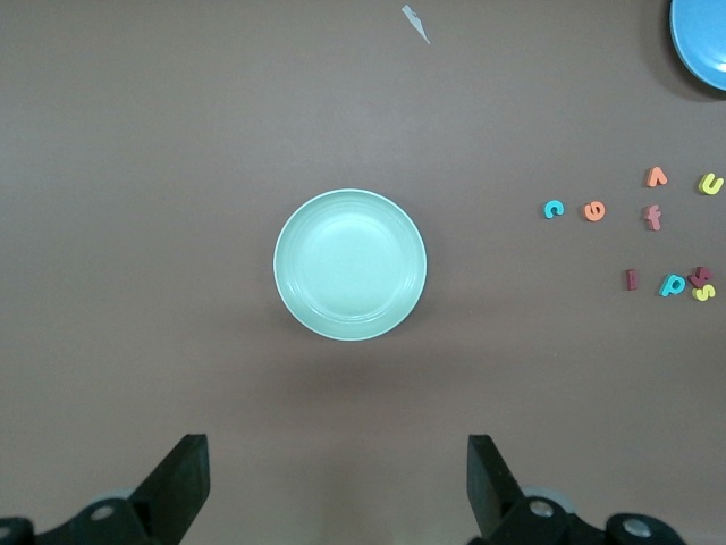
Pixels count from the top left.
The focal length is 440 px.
Measure the width of the green plate from the image. Use inches. A rough figure will do. Tell me briefly. Answer: 8 in or so.
How far is the green plate from where the picture was taken in inches? A rough figure will do. Tell me briefly. Answer: The camera is 23 in from the green plate.
